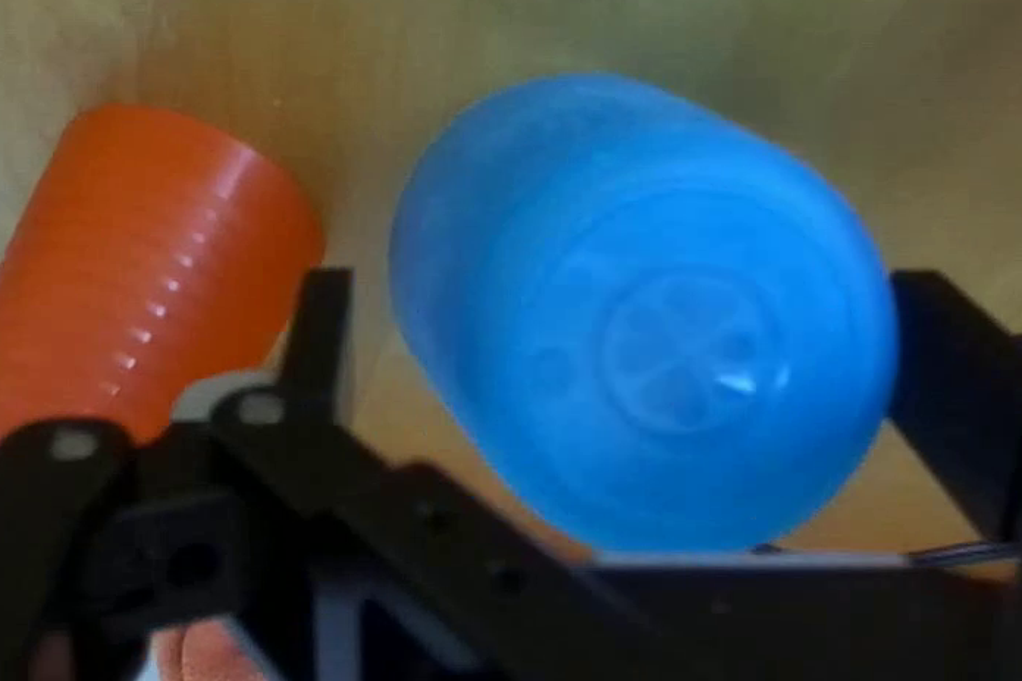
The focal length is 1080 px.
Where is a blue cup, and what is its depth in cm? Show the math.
Location: (683, 335)
Edge pixels: (517, 495), (755, 137)
Apparent size = sqrt((755 - 517)**2 + (495 - 137)**2) = 430 px
Physical size ~ 6.0 cm
Depth = focal length * physical size / apparent size = 1080 * 6.0 / 430 = 15.1 cm
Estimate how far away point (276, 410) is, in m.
0.118
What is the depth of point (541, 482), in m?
0.149
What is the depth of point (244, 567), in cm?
11.7
